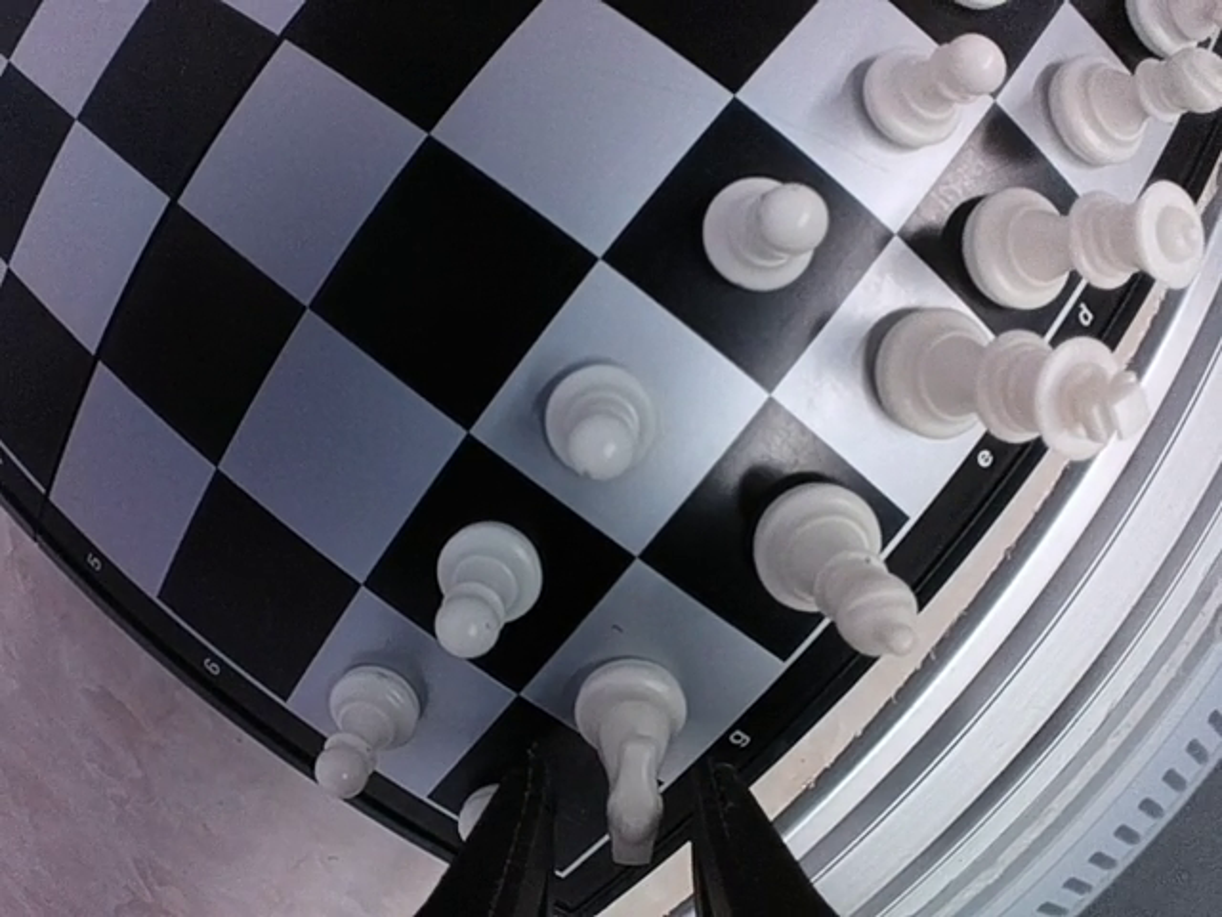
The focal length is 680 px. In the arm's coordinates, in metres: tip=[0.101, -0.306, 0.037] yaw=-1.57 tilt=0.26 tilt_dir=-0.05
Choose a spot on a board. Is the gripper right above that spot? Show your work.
Board: pixel (316, 237)
Going straight down, the gripper lands at: (620, 793)
Offset right in the picture ≈ -0.043 m
Offset up in the picture ≈ 0.084 m
Picture right, in the arm's axes = (cos(yaw), sin(yaw)) = (cos(-1.57), sin(-1.57)) = (0.001, -1.000)
Picture up, in the arm's axes = (-sin(yaw), cos(yaw)) = (1.000, 0.001)
Move = offset right × picture right + offset up × picture up = -0.043 × (0.001, -1.000) + 0.084 × (1.000, 0.001) = (0.084, 0.043) m
New position = tip + move = (0.101, -0.306) + (0.084, 0.043) = (0.185, -0.263) m
Distance to move = √(0.084² + 0.043²) = 0.094 m
Lined up (within 0.02 m)? 0.094 ≥ 0.02, so no
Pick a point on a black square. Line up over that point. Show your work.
Black square: pixel (760, 329)
Going straight down, the gripper lands at: (620, 793)
Offset right in the picture ≈ 0.022 m
Offset up in the picture ≈ 0.068 m
Picture right, in the arm's axes = (cos(yaw), sin(yaw)) = (cos(-1.57), sin(-1.57)) = (0.001, -1.000)
Picture up, in the arm's axes = (-sin(yaw), cos(yaw)) = (1.000, 0.001)
Move = offset right × picture right + offset up × picture up = 0.022 × (0.001, -1.000) + 0.068 × (1.000, 0.001) = (0.068, -0.022) m
New position = tip + move = (0.101, -0.306) + (0.068, -0.022) = (0.169, -0.328) m
Distance to move = √(0.068² + (-0.022)²) = 0.071 m
Lined up before moving (within 0.02 m)? 0.071 ≥ 0.02, so no
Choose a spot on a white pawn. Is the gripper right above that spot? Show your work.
White pawn: pixel (919, 94)
Going straight down, the gripper lands at: (620, 793)
Offset right in the picture ≈ 0.044 m
Offset up in the picture ≈ 0.102 m
Picture right, in the arm's axes = (cos(yaw), sin(yaw)) = (cos(-1.57), sin(-1.57)) = (0.001, -1.000)
Picture up, in the arm's axes = (-sin(yaw), cos(yaw)) = (1.000, 0.001)
Move = offset right × picture right + offset up × picture up = 0.044 × (0.001, -1.000) + 0.102 × (1.000, 0.001) = (0.102, -0.044) m
New position = tip + move = (0.101, -0.306) + (0.102, -0.044) = (0.203, -0.350) m
Distance to move = √(0.102² + (-0.044)²) = 0.111 m
Lined up (within 0.02 m)? 0.111 ≥ 0.02, so no
